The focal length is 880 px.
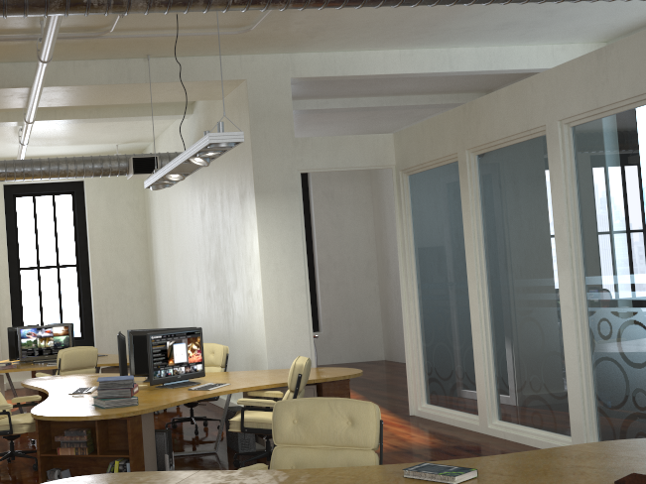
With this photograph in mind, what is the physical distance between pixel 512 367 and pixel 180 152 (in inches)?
239

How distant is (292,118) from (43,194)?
765cm

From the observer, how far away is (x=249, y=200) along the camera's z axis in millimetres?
10812

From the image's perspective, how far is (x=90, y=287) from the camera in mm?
16683

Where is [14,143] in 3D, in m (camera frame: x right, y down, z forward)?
(-5.25, -1.75, 14.60)

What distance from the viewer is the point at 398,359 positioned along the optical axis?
18.1 metres

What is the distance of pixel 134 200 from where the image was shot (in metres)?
17.0

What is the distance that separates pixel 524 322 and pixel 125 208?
9.63m

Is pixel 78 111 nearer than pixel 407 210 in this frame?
No

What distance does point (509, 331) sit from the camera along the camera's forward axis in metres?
9.45

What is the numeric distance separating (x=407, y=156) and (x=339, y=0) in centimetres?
547

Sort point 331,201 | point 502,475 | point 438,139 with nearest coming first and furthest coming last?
point 502,475
point 438,139
point 331,201

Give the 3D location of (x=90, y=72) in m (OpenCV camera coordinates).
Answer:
(-2.64, -1.98, 9.98)

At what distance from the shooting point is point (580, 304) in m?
8.40

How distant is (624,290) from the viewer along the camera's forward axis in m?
7.97

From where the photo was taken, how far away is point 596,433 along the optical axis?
8.34 meters

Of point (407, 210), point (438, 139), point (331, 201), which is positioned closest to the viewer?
point (438, 139)

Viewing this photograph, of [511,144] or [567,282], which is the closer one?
[567,282]

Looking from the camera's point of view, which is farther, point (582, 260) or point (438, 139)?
point (438, 139)

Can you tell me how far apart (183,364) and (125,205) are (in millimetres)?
8747

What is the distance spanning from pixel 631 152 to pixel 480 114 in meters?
2.01

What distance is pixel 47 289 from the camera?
23.7m

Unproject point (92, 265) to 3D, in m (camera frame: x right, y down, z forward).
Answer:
(-4.36, 0.44, 16.59)
